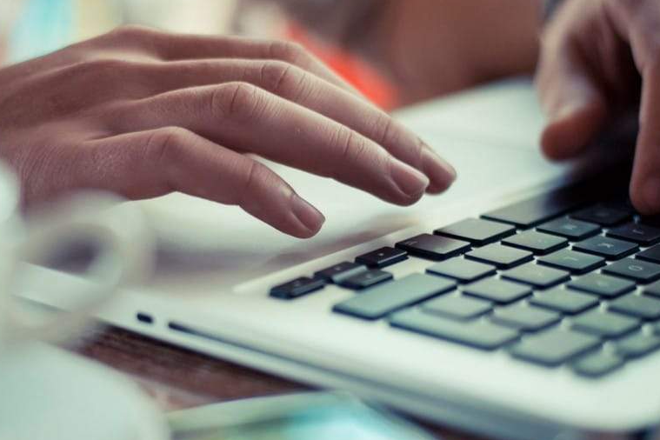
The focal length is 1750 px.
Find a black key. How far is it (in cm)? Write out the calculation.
Pixel: (456, 329)
Endpoints: (391, 316), (516, 337)
Apparent span = √((516 − 391)² + (337 − 316)²) = 127 px
Actual span ≈ 3.8 cm
Distance = focal length × actual span / apparent span = 1750 × 3.8 / 127 = 52.4 cm
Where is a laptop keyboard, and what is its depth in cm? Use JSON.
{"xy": [547, 280], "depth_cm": 56.7}
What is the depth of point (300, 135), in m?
0.627
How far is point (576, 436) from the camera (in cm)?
48.0
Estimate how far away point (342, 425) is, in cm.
48.7
